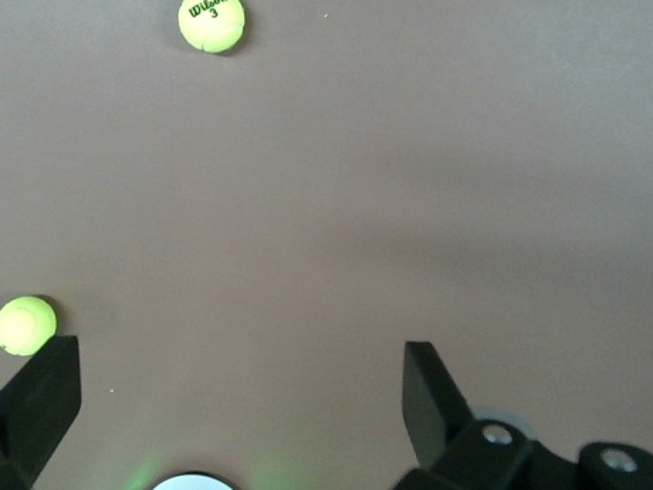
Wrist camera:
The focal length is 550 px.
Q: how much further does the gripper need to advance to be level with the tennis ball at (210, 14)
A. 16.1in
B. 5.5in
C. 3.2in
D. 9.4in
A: A. 16.1in
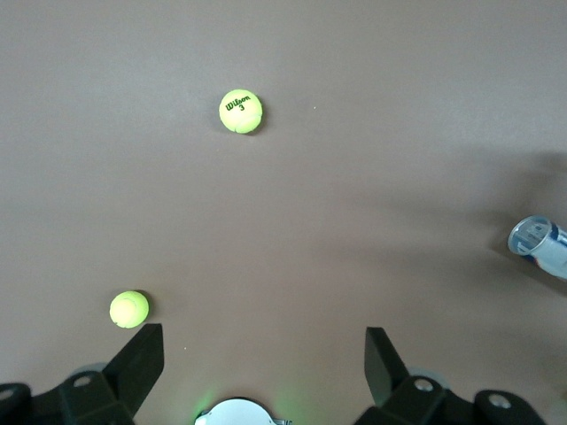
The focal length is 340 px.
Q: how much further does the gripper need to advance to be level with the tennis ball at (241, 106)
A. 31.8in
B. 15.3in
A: B. 15.3in
